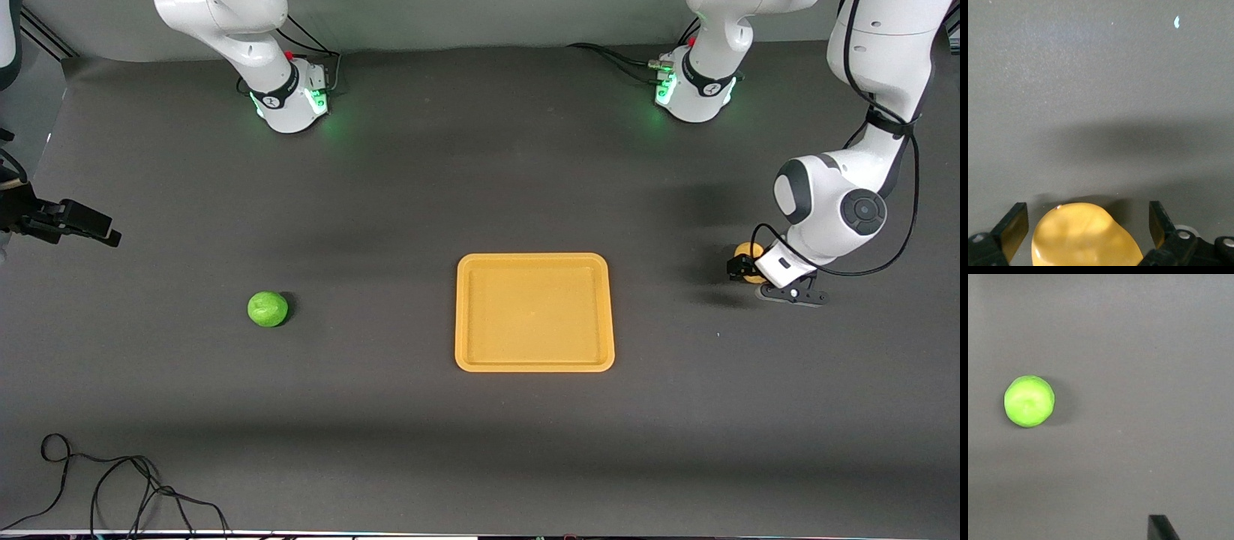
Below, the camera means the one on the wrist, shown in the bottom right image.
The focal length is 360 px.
Prompt: For a two-finger grasp, how wide is the green apple seen at <1030, 402>? In mm, please. Digits only.
Response: 76

